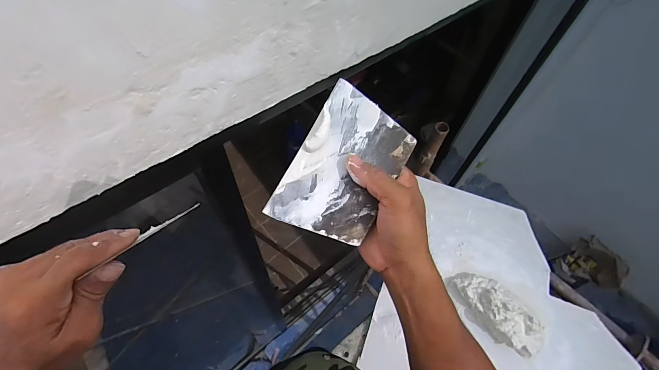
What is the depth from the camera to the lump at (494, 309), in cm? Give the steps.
Edges: (449, 276), (535, 354)
Actual span across the view ≈ 23.9 cm
Span in the image = √((535 - 449)² + (354 - 276)²) = 116 px
Focal length ≈ 320 px
Distance from the camera = focal length × actual span / span in the image = 320 × 23.9 / 116 = 65.9 cm
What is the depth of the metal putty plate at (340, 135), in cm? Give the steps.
Edges: (375, 103), (301, 228)
Actual span across the view ≈ 13.6 cm
Span in the image = √((375 - 301)² + (228 - 103)²) = 145 px
Distance from the camera = focal length × actual span / span in the image = 320 × 13.6 / 145 = 30.0 cm
